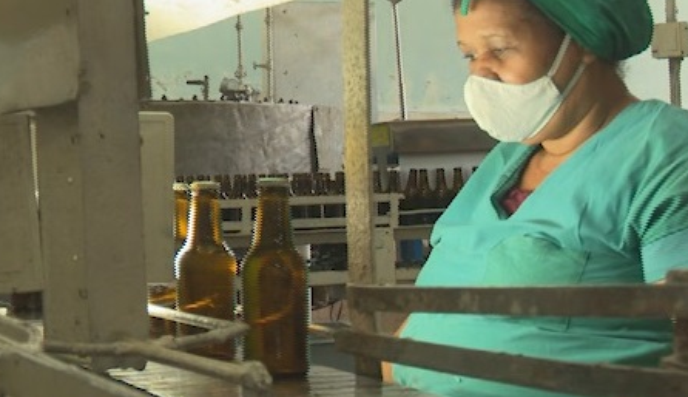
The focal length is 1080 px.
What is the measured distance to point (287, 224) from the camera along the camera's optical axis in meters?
1.31

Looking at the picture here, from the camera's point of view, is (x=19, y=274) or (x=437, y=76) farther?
(x=437, y=76)

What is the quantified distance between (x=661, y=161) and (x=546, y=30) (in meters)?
0.27

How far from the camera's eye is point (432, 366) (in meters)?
1.12

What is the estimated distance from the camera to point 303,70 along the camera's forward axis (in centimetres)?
676

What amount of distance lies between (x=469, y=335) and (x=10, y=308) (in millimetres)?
857

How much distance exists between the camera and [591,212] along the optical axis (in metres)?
1.20

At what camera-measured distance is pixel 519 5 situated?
4.38 ft

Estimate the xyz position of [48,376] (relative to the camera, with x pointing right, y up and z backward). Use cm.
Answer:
(-19, -11, -69)

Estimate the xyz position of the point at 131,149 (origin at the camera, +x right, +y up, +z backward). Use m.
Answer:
(-0.18, 0.04, -0.92)

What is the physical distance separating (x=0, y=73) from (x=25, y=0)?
118mm

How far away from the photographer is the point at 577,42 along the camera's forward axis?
134cm

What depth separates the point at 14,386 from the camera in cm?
77

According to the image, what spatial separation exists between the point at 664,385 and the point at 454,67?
6099 millimetres

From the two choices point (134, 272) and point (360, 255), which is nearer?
point (134, 272)

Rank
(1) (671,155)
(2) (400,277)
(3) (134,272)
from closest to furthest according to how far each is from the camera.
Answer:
1. (3) (134,272)
2. (1) (671,155)
3. (2) (400,277)

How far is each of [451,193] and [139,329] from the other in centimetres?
313

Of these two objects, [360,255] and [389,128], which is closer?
[360,255]

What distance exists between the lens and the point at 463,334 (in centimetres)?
125

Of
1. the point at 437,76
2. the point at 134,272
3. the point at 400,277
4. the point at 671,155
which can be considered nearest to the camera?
the point at 134,272

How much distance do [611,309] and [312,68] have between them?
236 inches

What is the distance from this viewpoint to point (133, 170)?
36.5 inches

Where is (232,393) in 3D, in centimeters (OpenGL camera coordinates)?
(-12, -21, -118)
